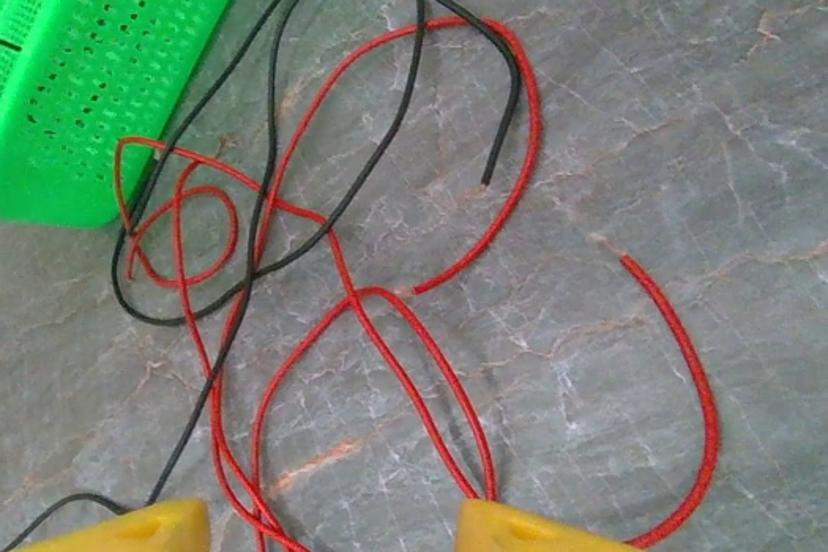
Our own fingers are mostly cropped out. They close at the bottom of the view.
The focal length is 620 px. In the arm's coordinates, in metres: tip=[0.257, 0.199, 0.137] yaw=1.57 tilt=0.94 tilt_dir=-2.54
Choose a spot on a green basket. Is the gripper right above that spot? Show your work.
Green basket: pixel (59, 82)
Going straight down, the gripper lands at: (583, 500)
Gap right in the image ~ -0.189 m
Gap up in the image ~ 0.180 m
Image right, in the arm's axes = (cos(yaw), sin(yaw)) = (cos(1.57), sin(1.57)) = (0.001, 1.000)
Image up, in the arm's axes = (-sin(yaw), cos(yaw)) = (-1.000, 0.001)
Move = gap right * image right + gap up * image up = -0.189 * (0.001, 1.000) + 0.180 * (-1.000, 0.001) = (-0.180, -0.189) m
New position = tip + move = (0.257, 0.199) + (-0.180, -0.189) = (0.077, 0.010) m
Length of the move = sqrt((-0.180)**2 + (-0.189)**2) = 0.261 m
Lined up (within 0.02 m)? 0.261 >= 0.02, so no
